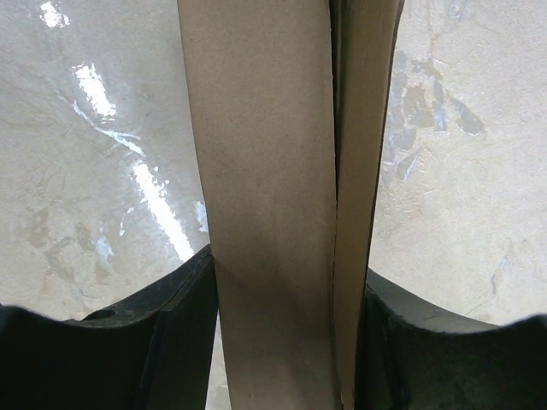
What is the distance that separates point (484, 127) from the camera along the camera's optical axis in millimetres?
234

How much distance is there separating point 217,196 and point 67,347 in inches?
3.11

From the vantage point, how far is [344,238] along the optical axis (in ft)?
0.374

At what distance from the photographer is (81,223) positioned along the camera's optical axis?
0.206 meters

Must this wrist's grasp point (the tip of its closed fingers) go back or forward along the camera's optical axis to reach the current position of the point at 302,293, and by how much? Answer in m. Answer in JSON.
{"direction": "back", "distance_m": 0.023}

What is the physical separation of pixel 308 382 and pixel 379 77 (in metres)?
0.117

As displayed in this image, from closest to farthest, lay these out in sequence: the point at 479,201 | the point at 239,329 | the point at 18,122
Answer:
the point at 239,329 < the point at 18,122 < the point at 479,201

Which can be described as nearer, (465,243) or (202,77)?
(202,77)

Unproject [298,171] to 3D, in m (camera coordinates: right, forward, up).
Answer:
(0.006, 0.115, 0.013)

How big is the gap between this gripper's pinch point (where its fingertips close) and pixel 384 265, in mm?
125

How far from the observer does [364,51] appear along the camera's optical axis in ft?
0.307

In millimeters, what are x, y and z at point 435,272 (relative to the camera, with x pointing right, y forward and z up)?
(117, 253, -47)

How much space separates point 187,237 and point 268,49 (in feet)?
0.468

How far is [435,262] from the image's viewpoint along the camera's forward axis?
252 millimetres

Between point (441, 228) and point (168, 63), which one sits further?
point (441, 228)

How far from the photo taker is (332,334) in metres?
0.131

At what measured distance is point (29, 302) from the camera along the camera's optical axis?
0.694 feet

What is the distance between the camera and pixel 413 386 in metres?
0.060

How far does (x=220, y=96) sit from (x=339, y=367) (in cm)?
10.4

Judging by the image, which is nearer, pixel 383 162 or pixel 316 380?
pixel 316 380

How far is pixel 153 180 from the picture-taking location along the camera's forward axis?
0.207 m

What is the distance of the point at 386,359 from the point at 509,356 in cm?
3.5

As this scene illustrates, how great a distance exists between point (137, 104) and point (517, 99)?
9.99 inches

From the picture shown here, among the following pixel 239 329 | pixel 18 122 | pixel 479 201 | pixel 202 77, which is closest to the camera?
pixel 202 77

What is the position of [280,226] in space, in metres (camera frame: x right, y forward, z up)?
(0.000, 0.120, -0.006)

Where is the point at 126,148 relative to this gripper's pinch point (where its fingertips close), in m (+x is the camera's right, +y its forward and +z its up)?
(-0.091, 0.051, 0.055)

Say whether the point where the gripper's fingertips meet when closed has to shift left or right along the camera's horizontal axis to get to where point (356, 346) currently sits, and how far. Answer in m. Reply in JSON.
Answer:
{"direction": "right", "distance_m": 0.023}
